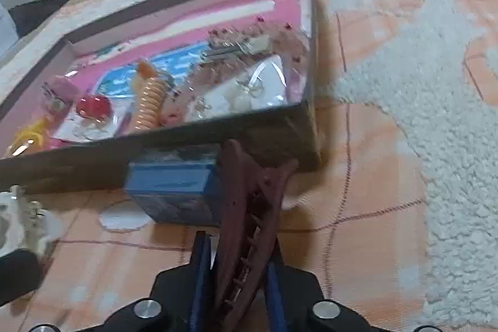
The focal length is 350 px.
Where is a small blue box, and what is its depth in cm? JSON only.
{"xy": [175, 185], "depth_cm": 13.7}
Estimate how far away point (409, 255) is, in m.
0.105
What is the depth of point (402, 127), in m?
0.146
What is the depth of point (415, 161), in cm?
13.0
